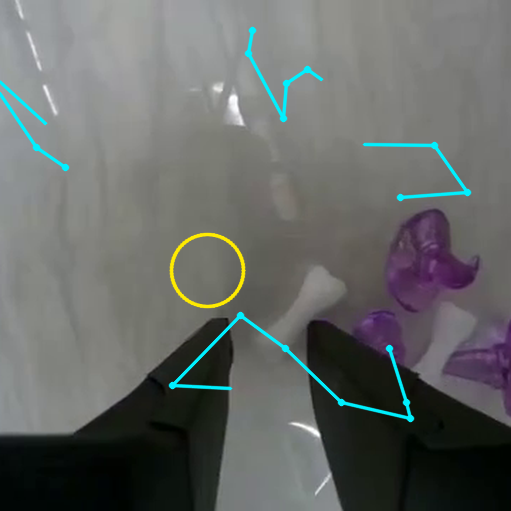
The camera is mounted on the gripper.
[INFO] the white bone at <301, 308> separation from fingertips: 1cm
